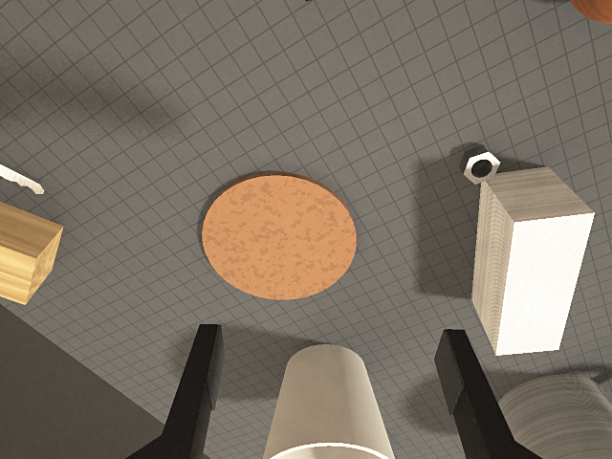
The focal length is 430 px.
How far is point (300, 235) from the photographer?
248 mm

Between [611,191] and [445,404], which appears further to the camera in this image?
[445,404]

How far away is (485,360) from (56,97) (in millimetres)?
318

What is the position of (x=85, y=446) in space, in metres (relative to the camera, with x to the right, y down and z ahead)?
(-0.856, 0.841, 1.669)

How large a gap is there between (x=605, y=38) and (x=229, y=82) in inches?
6.70

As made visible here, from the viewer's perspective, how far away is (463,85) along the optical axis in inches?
7.97

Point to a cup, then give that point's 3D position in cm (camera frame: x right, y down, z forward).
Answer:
(327, 409), at (1.3, 10.7, 25.5)

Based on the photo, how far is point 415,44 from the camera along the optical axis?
0.19 m

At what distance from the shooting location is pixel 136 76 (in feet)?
0.66

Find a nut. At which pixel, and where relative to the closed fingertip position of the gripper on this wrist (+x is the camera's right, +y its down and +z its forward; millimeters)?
(482, 172), offset (84, -63, 98)

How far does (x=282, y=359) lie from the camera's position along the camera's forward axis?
31.7cm

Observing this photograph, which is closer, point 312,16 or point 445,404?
point 312,16

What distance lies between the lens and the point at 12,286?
0.24 meters

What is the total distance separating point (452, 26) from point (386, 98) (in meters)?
0.04

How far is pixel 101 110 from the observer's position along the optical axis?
0.693ft

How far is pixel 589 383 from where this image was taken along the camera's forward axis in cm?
32.0

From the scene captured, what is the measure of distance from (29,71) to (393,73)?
17.0cm

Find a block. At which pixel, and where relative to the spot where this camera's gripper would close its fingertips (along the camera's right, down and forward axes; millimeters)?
[528,258], offset (98, -19, 78)

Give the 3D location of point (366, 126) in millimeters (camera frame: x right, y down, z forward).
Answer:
(30, -51, 214)

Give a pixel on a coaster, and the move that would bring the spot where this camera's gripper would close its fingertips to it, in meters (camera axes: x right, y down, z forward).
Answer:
(279, 235), offset (-0.023, -0.029, 0.122)
